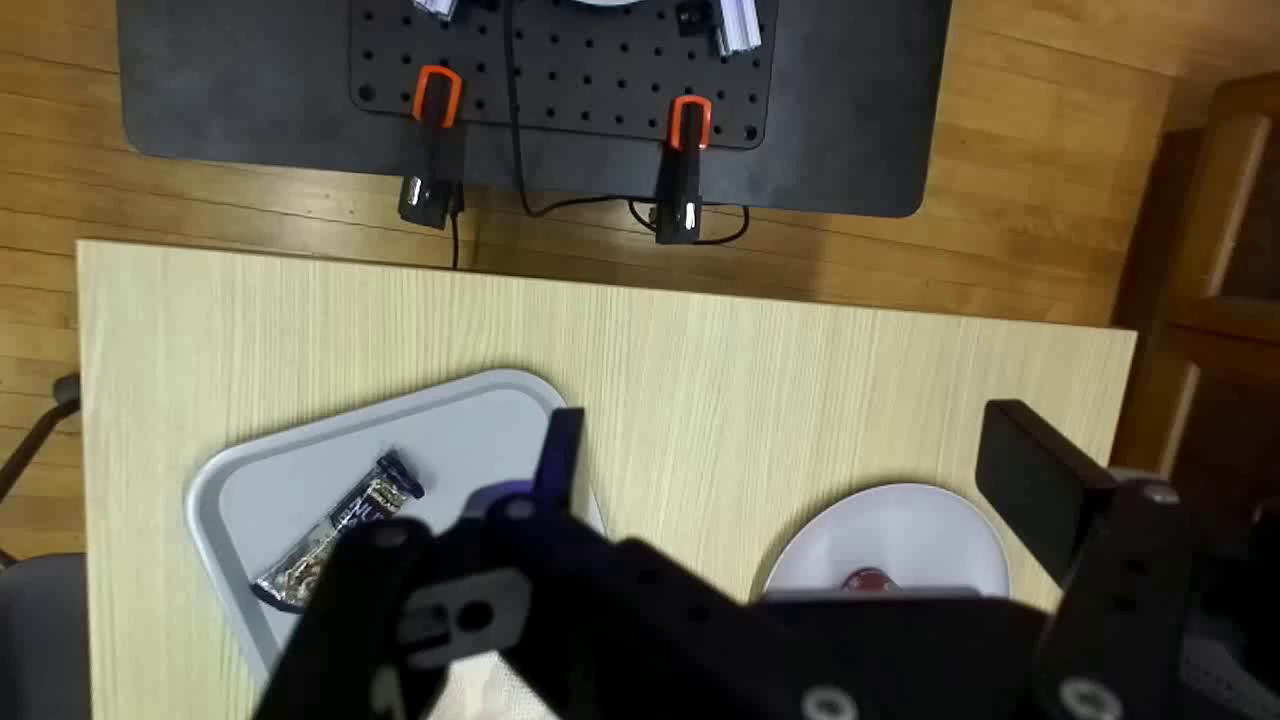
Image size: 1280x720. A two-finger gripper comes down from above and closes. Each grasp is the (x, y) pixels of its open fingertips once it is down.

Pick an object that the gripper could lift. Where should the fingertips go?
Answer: [[651, 164], [707, 175]]

